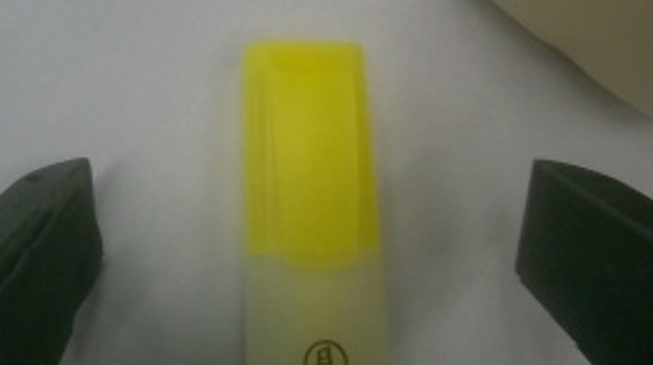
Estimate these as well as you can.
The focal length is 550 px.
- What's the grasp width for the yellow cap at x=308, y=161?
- 2.3 cm
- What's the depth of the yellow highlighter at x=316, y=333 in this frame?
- 9.0 cm
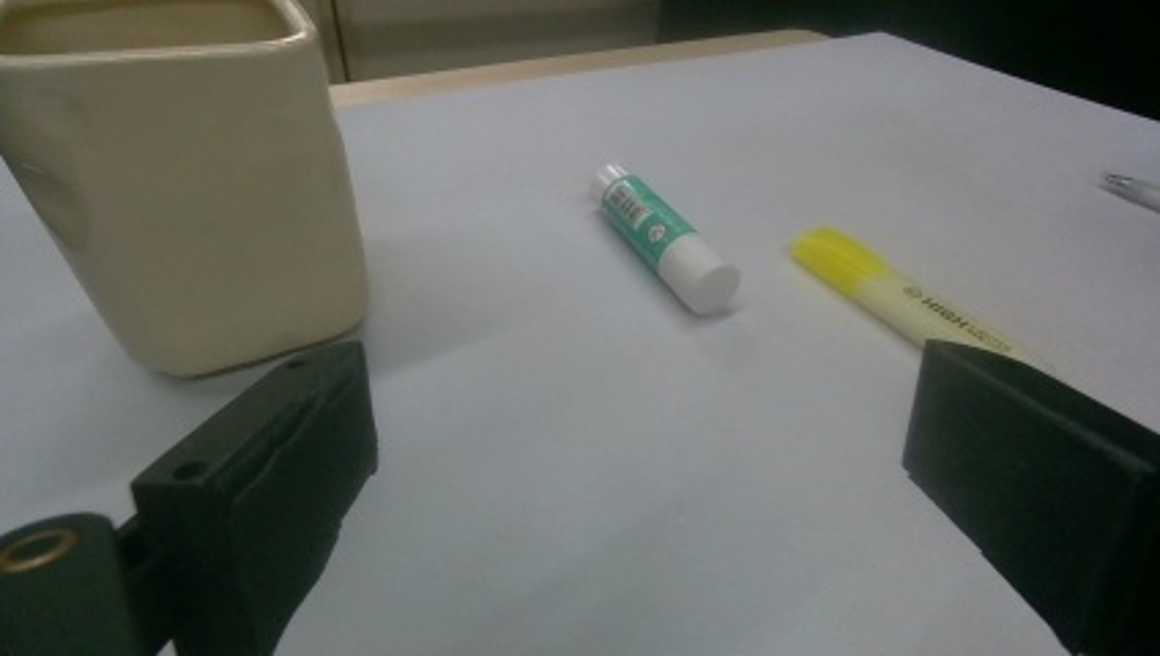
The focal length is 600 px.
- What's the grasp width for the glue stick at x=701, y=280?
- 2.4 cm
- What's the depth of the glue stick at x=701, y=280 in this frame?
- 24.4 cm
